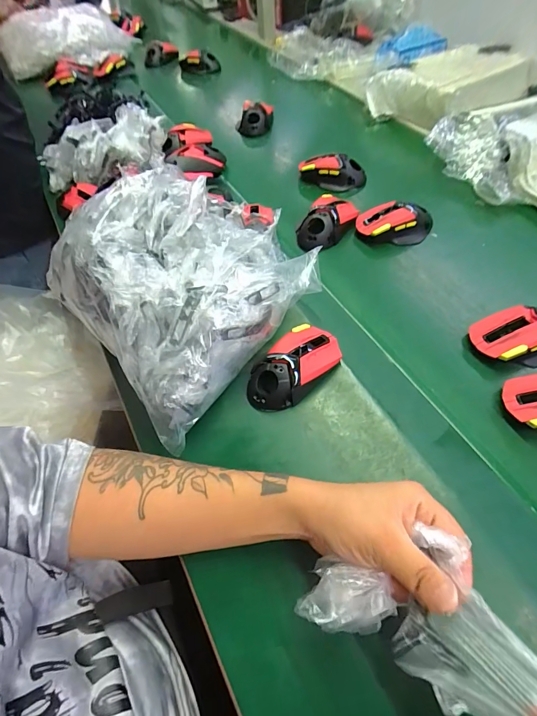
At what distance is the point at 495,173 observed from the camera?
0.57 meters

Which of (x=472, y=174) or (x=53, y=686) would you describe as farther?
(x=472, y=174)

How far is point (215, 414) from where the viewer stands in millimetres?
406

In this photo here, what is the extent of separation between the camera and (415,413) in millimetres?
394

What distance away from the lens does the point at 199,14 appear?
1195 mm

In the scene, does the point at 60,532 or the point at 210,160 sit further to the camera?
the point at 210,160

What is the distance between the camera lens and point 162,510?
0.31 metres

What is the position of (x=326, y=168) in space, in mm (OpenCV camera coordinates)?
(96, -317, 615)

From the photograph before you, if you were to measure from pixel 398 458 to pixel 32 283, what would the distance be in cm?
75.4

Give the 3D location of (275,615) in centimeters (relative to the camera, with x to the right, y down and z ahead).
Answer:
(0.6, 21.9, 31.3)

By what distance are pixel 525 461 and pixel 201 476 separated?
31.8 cm

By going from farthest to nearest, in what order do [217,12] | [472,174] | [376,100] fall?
1. [217,12]
2. [376,100]
3. [472,174]

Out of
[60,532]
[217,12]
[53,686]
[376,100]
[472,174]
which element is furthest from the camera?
[217,12]

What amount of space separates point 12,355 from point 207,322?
464 millimetres

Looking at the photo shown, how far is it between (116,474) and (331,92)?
937 mm

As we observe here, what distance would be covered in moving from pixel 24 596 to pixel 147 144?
2.276ft

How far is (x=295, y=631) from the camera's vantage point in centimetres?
30.7

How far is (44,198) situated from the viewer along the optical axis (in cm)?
66.3

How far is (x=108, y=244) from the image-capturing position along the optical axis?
14.50 inches

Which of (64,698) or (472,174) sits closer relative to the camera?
(64,698)

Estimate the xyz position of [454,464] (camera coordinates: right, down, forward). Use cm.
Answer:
(18.3, 10.4, 36.1)

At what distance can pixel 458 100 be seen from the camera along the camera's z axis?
2.120ft

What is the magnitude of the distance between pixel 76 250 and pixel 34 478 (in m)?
0.23
